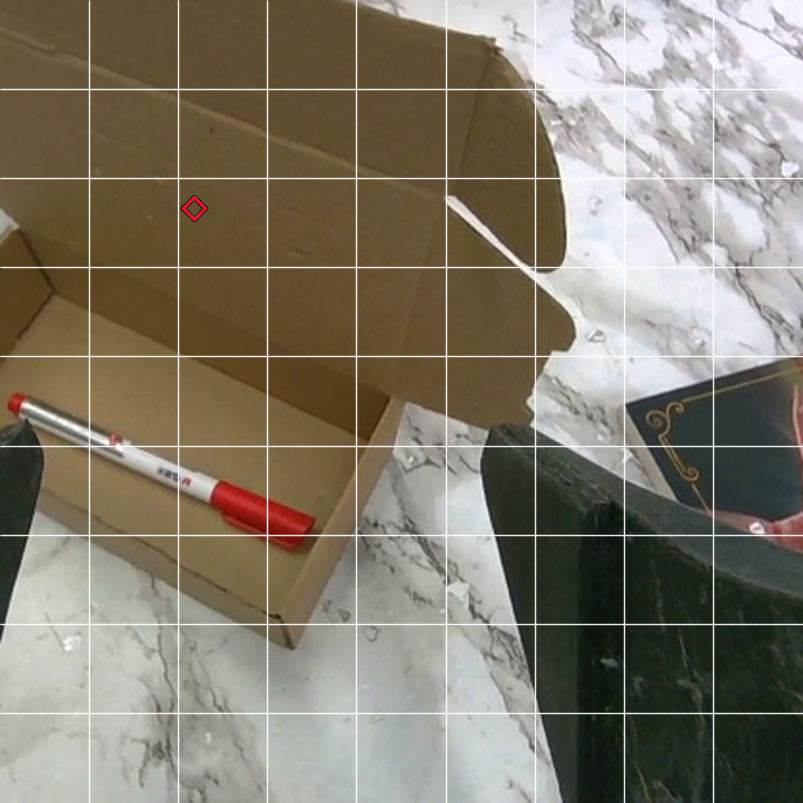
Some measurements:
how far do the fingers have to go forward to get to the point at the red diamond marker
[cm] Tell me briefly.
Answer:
Looks like 11.9cm.
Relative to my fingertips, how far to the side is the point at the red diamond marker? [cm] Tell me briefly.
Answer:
Close to 2.5cm to the left.
